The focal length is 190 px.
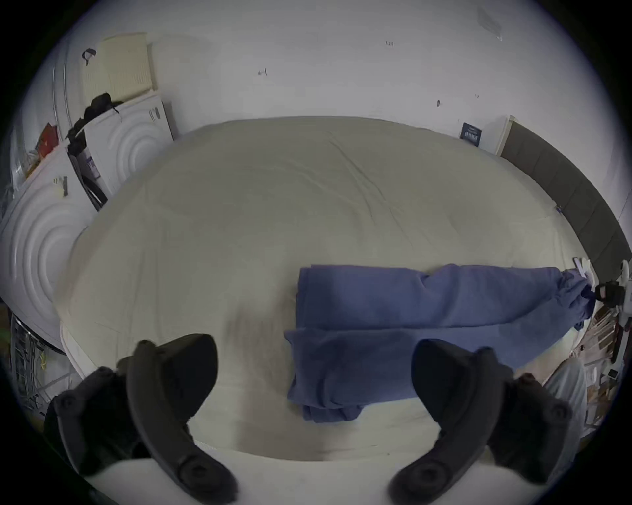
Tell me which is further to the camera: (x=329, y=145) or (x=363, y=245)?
(x=329, y=145)

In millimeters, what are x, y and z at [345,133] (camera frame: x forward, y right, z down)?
(532, 96, -398)

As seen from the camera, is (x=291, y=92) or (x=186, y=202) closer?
(x=186, y=202)

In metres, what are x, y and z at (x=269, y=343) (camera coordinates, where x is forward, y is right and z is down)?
(0.159, -0.044, 0.085)

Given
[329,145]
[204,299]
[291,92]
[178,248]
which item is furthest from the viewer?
[291,92]

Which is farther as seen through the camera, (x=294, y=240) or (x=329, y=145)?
(x=329, y=145)

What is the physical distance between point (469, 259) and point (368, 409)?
0.791 feet

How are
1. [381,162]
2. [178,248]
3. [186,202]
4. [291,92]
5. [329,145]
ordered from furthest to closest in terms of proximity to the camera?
[291,92]
[329,145]
[381,162]
[186,202]
[178,248]

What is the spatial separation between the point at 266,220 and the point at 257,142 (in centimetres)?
37.1

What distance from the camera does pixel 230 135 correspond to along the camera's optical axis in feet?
1.871

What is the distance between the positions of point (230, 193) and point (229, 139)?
1.313ft

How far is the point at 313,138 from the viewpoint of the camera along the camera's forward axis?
1.582 ft

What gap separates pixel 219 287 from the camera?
19.1cm

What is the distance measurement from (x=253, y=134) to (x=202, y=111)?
654 mm

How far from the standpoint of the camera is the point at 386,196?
0.964ft

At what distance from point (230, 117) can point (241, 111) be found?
74 millimetres

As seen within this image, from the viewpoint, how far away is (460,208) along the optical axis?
28.7cm

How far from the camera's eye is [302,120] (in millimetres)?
697

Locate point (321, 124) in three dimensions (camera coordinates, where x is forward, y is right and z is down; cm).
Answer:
(62.7, 1.8, -51.1)

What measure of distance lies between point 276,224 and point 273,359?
169mm

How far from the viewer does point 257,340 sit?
16.0cm

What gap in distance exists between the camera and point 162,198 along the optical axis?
310mm

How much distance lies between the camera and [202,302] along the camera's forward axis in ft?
0.588
